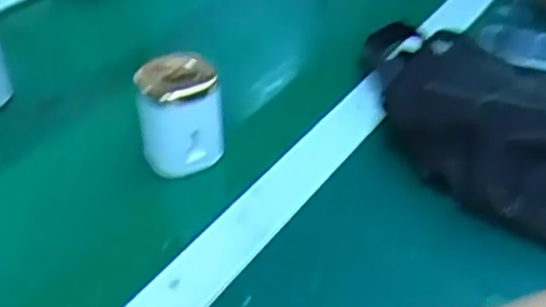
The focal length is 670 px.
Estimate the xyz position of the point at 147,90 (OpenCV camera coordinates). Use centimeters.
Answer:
(-8.9, -4.5, 47.1)

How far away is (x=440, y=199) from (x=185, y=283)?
0.188m

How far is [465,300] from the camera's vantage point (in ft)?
1.394

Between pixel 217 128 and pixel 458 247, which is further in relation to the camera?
pixel 217 128

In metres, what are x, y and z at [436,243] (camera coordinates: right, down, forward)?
(0.108, 0.059, 0.448)

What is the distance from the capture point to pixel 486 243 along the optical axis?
440 millimetres

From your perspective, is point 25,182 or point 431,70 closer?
point 431,70

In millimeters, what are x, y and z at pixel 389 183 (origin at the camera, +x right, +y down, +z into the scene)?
(82, 21, 479)

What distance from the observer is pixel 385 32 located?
0.631m

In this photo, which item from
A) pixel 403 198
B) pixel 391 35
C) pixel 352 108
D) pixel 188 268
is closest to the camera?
pixel 188 268

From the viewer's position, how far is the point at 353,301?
421 millimetres

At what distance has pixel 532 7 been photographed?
679 mm

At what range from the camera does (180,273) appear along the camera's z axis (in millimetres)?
416

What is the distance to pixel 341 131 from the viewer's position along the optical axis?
53.7 centimetres

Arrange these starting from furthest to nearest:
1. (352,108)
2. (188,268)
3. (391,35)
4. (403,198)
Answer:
(391,35) → (352,108) → (403,198) → (188,268)

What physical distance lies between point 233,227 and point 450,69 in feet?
0.628

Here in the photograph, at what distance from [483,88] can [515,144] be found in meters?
0.060

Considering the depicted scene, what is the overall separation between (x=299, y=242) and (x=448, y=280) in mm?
96

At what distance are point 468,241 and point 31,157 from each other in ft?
1.471

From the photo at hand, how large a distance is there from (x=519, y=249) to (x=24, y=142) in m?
0.484

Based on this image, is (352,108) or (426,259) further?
(352,108)

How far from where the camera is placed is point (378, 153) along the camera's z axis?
50.0 cm

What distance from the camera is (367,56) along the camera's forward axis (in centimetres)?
67.2
